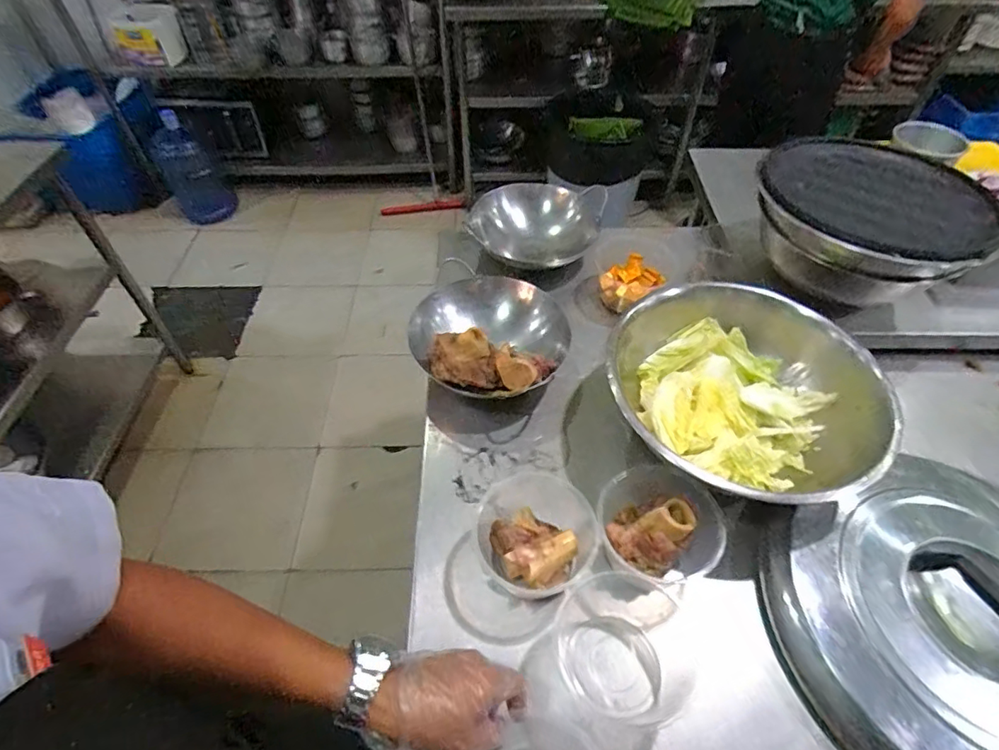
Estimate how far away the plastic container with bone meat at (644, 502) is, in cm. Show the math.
Edges: (599, 523), (725, 523)
True size ≈ 15.7 cm
Size in the image = 725 - 599 = 126 px
Focal length ≈ 530 px
Depth = focal length × true size / size in the image = 530 × 15.7 / 126 = 66.0 cm
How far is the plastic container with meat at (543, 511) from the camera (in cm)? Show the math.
Edges: (537, 471), (537, 599)
True size ≈ 16.8 cm
Size in the image = 599 - 471 = 128 px
Depth = focal length × true size / size in the image = 530 × 16.8 / 128 = 69.6 cm
